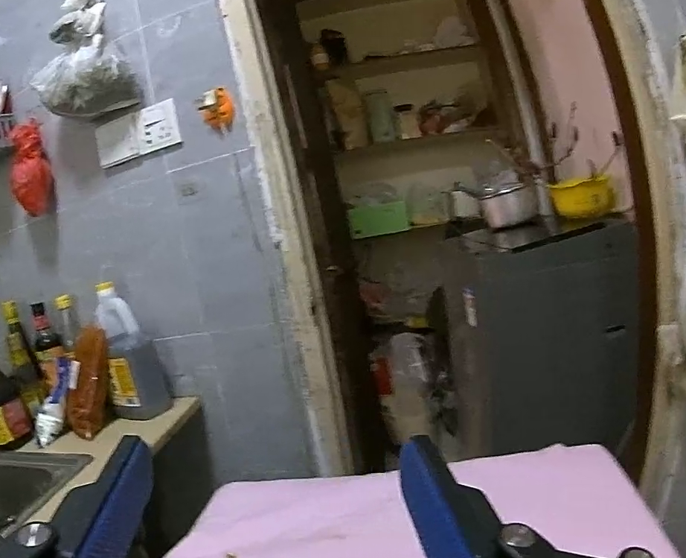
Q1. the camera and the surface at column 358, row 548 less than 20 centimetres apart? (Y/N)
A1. N

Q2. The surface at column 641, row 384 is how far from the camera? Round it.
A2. Close to 84 centimetres.

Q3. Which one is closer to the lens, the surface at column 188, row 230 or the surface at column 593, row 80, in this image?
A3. I'd say the surface at column 188, row 230.

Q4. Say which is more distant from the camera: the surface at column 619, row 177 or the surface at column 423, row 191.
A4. The surface at column 423, row 191 is the farther one.

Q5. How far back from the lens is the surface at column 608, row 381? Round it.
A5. Estimated at 111 centimetres.

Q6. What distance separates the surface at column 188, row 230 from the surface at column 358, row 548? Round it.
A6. Approximately 60 centimetres.

